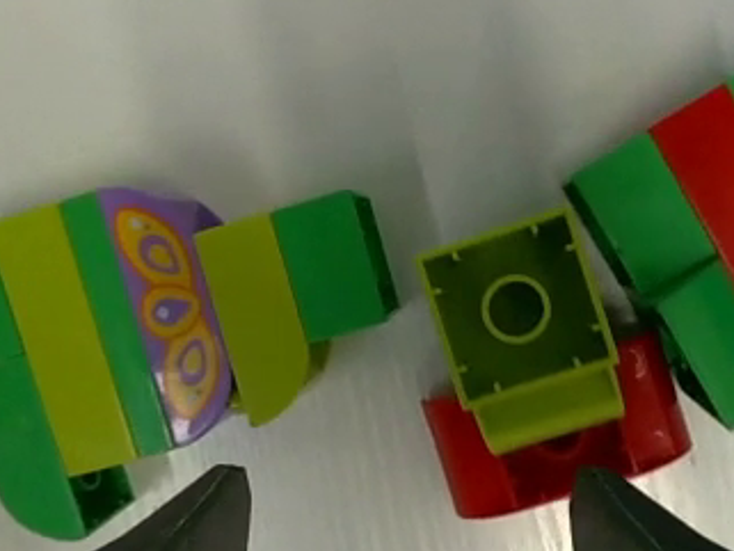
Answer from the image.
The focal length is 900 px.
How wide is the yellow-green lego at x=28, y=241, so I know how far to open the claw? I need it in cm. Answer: About 1.8cm
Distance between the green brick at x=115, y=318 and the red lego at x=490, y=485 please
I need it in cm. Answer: About 9.7cm
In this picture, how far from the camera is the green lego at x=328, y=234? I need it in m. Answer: About 0.204m
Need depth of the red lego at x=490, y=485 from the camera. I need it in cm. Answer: About 21.9cm
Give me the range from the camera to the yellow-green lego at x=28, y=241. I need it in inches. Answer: About 8.2in
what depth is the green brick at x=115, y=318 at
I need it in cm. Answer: About 21.0cm
